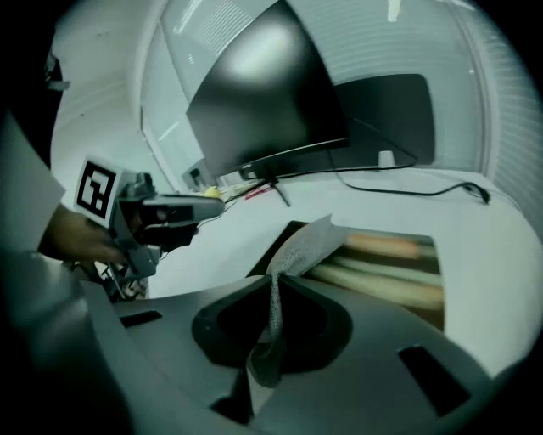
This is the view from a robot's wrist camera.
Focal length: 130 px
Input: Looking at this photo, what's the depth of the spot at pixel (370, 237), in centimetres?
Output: ~15.3 centimetres
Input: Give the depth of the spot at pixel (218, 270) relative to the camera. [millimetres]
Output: ~216 millimetres
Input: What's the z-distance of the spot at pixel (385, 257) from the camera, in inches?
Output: ~4.7 inches
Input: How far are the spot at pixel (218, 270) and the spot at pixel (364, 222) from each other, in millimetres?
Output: ~267 millimetres
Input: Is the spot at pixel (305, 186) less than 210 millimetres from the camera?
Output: no
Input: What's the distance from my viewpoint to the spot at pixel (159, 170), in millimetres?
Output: ~1421 millimetres
